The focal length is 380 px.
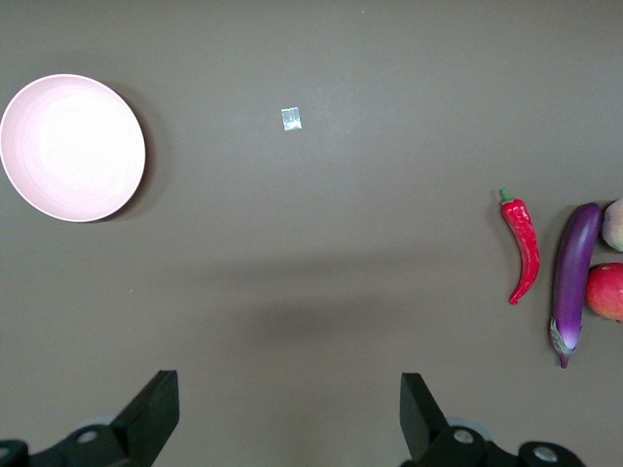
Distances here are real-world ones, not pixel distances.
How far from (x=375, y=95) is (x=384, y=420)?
50.4cm

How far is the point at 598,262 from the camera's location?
1.850ft

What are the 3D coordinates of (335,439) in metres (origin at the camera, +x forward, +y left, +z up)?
(0.614, -0.034, -0.330)

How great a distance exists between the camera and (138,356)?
0.592 meters

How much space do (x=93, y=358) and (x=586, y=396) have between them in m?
0.790

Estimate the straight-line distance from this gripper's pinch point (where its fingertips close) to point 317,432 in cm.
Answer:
51.6

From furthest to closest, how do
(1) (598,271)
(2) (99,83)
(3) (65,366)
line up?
1. (3) (65,366)
2. (1) (598,271)
3. (2) (99,83)

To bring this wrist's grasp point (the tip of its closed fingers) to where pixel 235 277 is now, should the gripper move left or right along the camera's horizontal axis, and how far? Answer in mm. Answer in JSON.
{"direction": "left", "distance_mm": 110}

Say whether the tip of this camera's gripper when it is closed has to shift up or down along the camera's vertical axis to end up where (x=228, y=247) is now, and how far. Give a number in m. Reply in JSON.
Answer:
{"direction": "up", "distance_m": 0.047}

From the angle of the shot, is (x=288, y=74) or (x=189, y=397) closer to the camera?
(x=288, y=74)

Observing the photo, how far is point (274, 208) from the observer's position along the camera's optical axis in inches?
21.83

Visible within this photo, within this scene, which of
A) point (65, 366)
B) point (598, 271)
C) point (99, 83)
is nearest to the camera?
point (99, 83)

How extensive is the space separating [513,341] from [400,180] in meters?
0.311

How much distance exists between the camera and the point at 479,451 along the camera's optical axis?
0.098m

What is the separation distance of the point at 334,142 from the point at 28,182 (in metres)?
0.434

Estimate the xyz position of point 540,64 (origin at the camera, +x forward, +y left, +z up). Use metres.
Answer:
(0.521, -0.315, 0.241)

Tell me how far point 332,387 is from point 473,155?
1.360 feet

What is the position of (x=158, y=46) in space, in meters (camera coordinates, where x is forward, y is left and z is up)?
(0.518, 0.216, 0.265)

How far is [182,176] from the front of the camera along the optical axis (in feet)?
1.793

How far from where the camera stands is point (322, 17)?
0.512m

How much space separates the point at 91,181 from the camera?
1.763ft

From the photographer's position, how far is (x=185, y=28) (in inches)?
20.25

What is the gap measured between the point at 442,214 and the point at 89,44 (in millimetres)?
554

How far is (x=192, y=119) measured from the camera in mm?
534

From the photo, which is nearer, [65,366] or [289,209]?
[289,209]

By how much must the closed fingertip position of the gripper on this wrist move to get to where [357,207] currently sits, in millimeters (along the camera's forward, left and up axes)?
(390, -74, 106)

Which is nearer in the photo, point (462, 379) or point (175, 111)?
point (175, 111)
